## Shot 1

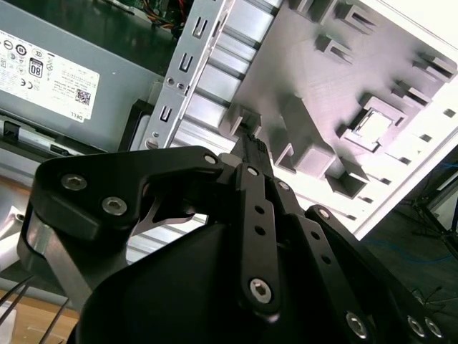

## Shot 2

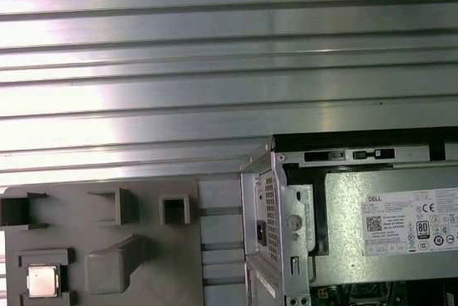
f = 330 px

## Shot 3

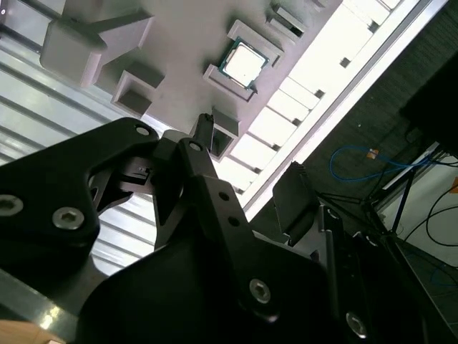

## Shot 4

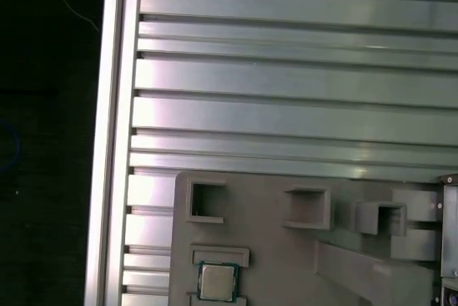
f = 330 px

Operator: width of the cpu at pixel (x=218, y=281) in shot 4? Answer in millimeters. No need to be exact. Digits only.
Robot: 37
